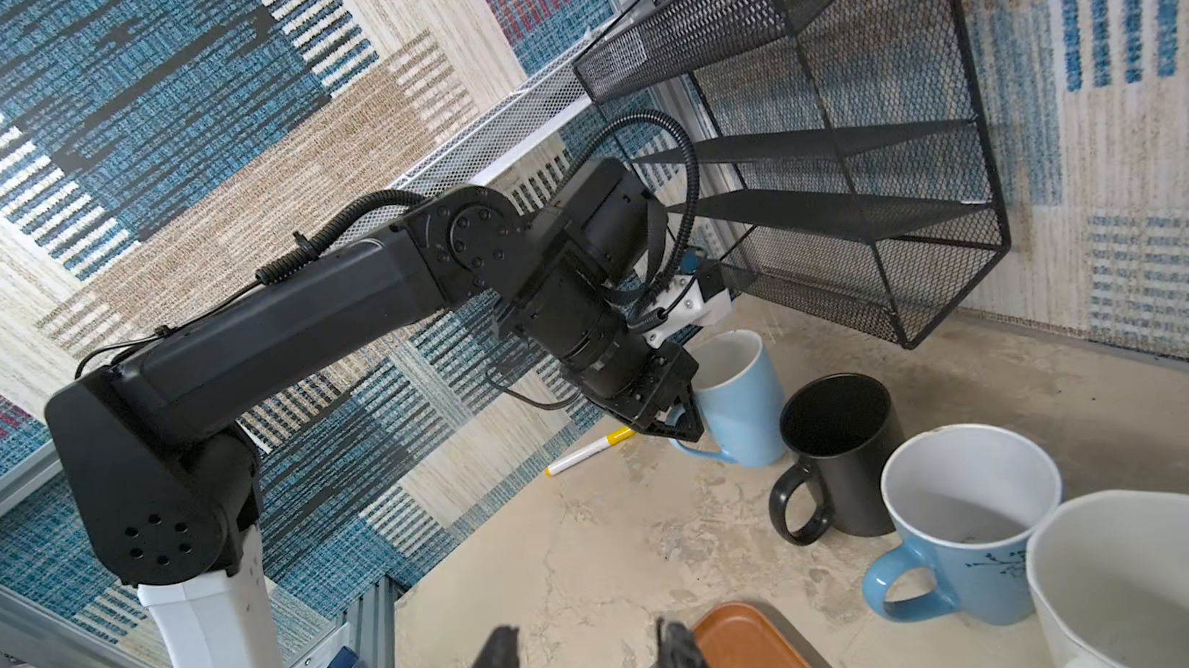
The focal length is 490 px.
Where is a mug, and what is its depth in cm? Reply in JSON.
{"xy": [971, 483], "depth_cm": 31.4}
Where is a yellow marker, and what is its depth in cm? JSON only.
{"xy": [564, 462], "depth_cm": 68.1}
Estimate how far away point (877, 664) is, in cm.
33.1
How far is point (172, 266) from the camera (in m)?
0.55
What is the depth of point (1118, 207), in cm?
35.3
